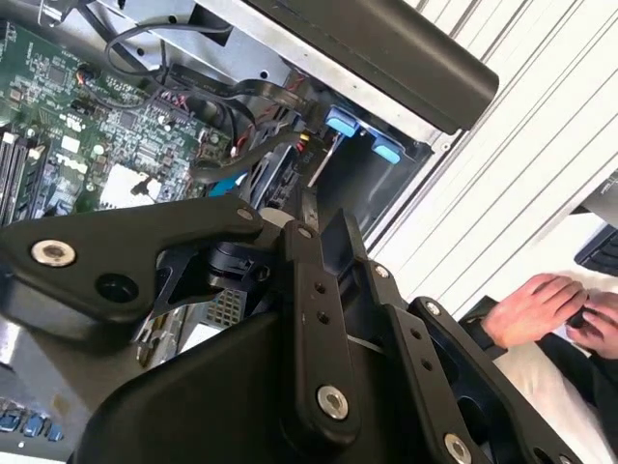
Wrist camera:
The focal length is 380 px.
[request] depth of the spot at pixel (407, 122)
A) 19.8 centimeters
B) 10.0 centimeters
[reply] A) 19.8 centimeters
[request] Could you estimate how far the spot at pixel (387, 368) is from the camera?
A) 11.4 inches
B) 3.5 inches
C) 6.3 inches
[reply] B) 3.5 inches
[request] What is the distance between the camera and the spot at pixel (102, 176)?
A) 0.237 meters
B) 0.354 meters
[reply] B) 0.354 meters
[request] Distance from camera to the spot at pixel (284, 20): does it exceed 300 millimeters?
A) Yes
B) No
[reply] B) No
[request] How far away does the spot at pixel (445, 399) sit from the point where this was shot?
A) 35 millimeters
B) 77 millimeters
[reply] B) 77 millimeters
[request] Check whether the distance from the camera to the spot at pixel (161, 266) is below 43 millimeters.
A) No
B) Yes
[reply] A) No
